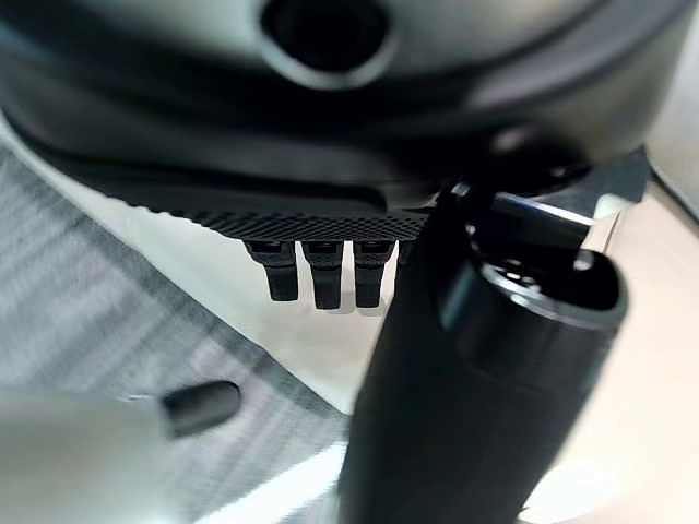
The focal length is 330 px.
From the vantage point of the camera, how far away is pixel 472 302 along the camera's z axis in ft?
0.199

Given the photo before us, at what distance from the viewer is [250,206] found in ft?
0.235

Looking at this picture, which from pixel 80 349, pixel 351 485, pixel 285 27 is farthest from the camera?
pixel 80 349

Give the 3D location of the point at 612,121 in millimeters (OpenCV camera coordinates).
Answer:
(40, -25, 53)

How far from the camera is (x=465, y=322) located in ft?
0.204

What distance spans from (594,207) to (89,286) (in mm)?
712

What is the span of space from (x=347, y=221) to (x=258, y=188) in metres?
0.025

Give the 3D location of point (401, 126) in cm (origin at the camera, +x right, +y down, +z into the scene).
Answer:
(0.6, -2.3, 5.2)

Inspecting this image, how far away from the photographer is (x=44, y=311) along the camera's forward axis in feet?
1.754

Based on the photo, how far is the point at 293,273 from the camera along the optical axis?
0.486 ft

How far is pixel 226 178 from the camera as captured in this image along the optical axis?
6.2 centimetres

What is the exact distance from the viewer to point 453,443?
0.070 metres

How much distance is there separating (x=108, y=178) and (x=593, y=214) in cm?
8.8

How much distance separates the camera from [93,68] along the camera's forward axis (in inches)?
1.76

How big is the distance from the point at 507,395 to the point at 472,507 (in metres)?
0.032

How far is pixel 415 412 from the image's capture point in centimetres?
7.3

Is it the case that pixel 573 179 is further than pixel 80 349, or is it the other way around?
pixel 80 349

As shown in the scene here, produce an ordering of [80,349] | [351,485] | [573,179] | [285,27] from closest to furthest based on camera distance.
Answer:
1. [285,27]
2. [573,179]
3. [351,485]
4. [80,349]

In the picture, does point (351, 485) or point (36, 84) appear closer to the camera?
point (36, 84)

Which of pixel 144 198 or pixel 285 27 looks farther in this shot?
pixel 144 198

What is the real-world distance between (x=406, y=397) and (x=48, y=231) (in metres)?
0.742

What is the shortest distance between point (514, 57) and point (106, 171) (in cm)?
6.9

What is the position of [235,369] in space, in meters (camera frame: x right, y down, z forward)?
(-0.227, 0.165, 0.578)
